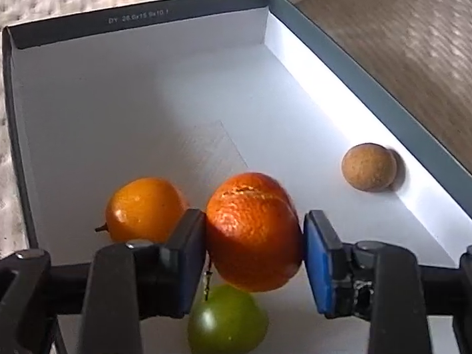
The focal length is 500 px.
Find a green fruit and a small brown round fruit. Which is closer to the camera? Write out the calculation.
Green fruit: at (225, 321), depth ≈ 15.3 cm
Small brown round fruit: at (368, 166), depth ≈ 22.6 cm
Comparison: 15.3 < 22.6
Closer to the camera: green fruit
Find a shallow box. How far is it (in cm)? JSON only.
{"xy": [44, 114], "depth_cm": 25.0}
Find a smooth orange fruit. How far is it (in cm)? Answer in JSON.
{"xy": [145, 207], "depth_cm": 18.0}
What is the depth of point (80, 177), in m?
0.22
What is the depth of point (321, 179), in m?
0.24
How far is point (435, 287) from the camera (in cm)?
9.1
